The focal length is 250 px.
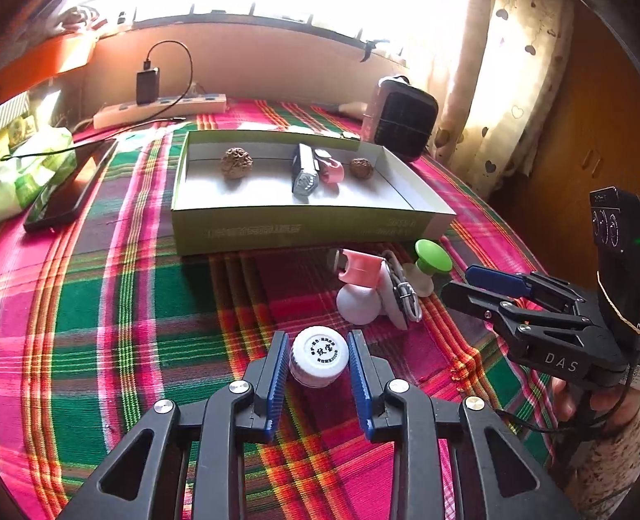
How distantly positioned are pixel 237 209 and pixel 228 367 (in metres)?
0.086

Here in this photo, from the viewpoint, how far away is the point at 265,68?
1.511 feet

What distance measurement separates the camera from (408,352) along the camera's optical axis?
0.144 meters

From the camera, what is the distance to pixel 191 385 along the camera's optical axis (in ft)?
0.325

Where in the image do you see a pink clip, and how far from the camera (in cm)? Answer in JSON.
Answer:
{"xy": [361, 267], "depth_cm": 13.4}

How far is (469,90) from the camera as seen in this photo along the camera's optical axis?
1.350ft

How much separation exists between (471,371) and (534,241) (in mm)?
1005

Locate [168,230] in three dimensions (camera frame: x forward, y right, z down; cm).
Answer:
(15.8, -10.9, -2.2)

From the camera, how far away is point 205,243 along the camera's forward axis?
14.6 cm

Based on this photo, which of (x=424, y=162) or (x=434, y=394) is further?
(x=424, y=162)

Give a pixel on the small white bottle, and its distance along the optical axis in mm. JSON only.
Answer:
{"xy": [318, 356], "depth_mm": 108}

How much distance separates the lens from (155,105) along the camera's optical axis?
30.6 centimetres

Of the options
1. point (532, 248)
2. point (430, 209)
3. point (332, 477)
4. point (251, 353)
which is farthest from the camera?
point (532, 248)

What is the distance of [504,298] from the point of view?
0.127m

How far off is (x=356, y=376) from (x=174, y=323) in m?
0.098

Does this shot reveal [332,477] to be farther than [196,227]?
No

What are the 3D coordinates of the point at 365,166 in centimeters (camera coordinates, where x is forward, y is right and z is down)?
(27.1, 5.2, -10.6)

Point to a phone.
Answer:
(66, 187)

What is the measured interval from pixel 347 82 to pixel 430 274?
60.8 centimetres

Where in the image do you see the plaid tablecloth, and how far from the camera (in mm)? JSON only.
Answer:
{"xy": [132, 323], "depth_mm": 108}

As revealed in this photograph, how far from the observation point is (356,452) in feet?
0.314
